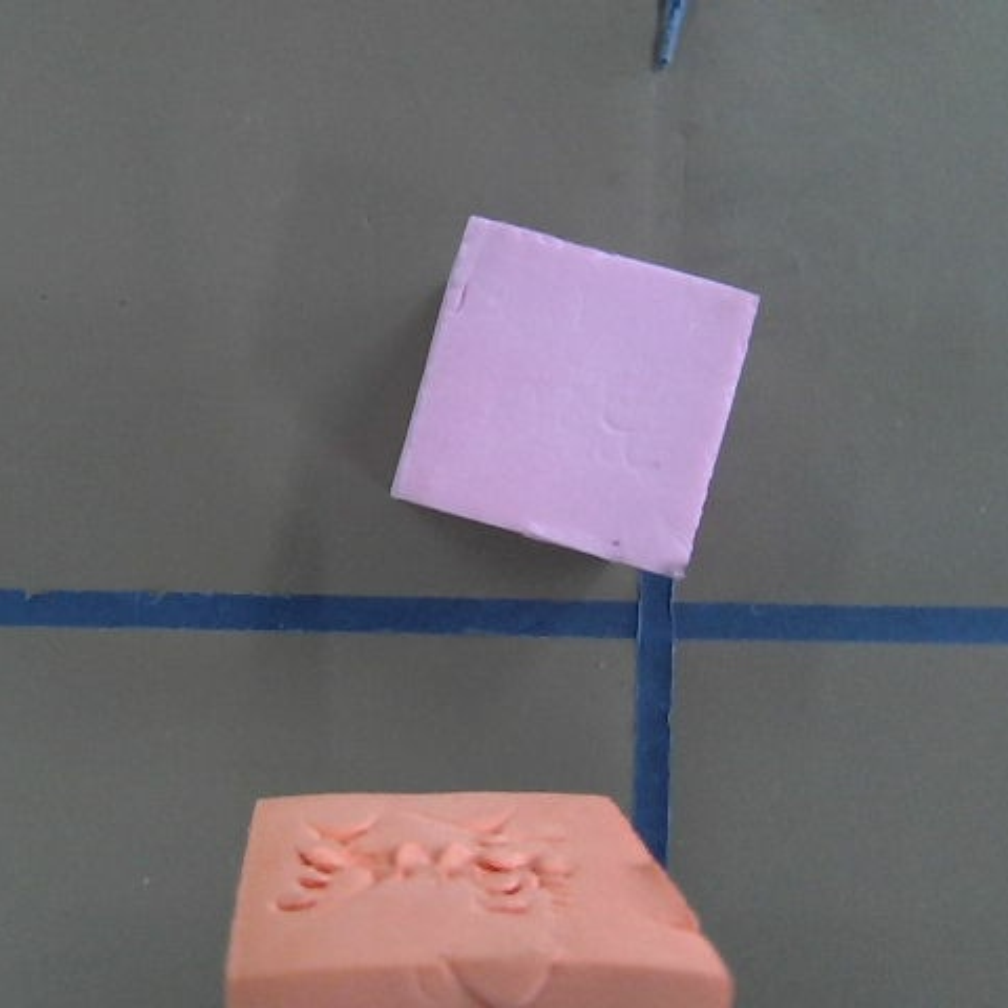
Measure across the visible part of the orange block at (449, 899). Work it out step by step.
Real size ~ 5.6 cm
Opposite edges: (238, 899), (683, 899)
Size in pixels = 683 - 238 = 445 px
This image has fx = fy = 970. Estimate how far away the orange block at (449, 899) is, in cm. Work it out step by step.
Distance from the camera = focal length * real size / size in pixels = 970 * 5.6 / 445 = 12.2 cm
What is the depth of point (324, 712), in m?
0.26
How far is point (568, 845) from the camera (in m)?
0.14
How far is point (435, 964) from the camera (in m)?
0.11
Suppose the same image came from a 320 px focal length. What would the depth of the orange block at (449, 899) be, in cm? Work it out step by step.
Distance from the camera = focal length * real size / size in pixels = 320 * 5.6 / 445 = 4.0 cm
